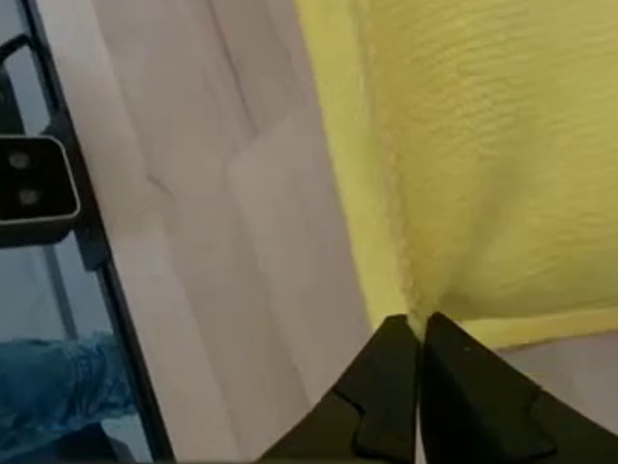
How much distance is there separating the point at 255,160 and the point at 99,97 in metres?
0.108

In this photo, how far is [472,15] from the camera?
140 millimetres

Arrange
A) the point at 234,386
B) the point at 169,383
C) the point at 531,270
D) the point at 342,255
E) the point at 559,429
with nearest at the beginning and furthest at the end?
1. the point at 559,429
2. the point at 531,270
3. the point at 342,255
4. the point at 234,386
5. the point at 169,383

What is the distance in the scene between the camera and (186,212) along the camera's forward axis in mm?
251

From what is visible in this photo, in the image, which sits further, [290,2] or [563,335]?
[290,2]

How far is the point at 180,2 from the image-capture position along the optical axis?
0.798 feet

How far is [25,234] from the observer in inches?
10.84

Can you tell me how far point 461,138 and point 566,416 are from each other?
0.088 meters

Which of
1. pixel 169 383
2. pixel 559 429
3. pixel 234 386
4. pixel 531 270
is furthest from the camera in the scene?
pixel 169 383

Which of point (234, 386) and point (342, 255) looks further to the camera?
point (234, 386)

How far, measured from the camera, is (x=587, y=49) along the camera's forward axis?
0.129 metres

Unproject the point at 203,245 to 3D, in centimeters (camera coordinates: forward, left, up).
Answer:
(24.6, 4.2, -0.6)

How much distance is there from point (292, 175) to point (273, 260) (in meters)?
0.032

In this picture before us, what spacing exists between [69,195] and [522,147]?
220 mm

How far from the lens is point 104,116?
287 millimetres

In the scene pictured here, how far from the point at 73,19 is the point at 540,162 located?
25.0cm

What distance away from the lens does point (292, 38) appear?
0.672 feet

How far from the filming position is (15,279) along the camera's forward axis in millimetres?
2132

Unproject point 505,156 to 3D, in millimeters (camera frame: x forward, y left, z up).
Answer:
(136, -46, 17)

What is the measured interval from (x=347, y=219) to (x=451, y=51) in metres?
0.068

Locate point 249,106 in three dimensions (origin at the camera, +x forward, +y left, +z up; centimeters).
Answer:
(22.1, 2.1, 4.6)

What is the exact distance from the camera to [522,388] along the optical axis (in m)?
0.073

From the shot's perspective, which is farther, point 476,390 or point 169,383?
point 169,383
